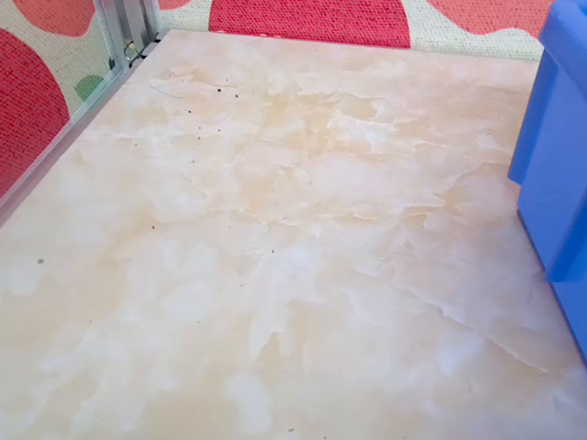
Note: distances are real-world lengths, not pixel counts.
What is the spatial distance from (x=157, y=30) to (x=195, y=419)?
381 millimetres

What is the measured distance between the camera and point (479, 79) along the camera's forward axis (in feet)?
1.150

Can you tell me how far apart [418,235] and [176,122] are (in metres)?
0.175

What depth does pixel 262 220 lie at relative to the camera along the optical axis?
0.255 metres

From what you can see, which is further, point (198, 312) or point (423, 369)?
point (198, 312)

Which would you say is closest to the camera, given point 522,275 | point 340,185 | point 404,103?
point 522,275

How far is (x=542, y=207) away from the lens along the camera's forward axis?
0.712 ft

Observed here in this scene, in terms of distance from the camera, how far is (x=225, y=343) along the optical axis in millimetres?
203

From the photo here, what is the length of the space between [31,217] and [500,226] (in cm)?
24.9

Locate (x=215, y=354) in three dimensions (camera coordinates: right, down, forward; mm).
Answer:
(-32, 54, 199)

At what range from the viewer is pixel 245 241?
9.65 inches

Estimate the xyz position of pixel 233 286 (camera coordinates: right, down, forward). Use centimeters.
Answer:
(-2.8, 3.0, 22.5)

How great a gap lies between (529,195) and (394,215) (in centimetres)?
6.7

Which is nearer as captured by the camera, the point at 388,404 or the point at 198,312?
the point at 388,404

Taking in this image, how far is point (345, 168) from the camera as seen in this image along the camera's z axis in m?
0.283

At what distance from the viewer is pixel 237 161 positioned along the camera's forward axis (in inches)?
11.44

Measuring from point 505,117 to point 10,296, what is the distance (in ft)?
0.994

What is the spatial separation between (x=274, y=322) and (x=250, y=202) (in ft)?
0.255

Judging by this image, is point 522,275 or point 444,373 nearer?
point 444,373

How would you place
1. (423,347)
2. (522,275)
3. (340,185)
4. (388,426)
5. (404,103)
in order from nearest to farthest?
(388,426), (423,347), (522,275), (340,185), (404,103)

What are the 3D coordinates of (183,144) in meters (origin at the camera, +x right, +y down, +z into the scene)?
(-0.069, -0.043, 0.304)

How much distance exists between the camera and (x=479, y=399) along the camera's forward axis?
0.593 ft

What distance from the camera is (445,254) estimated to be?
0.233 metres
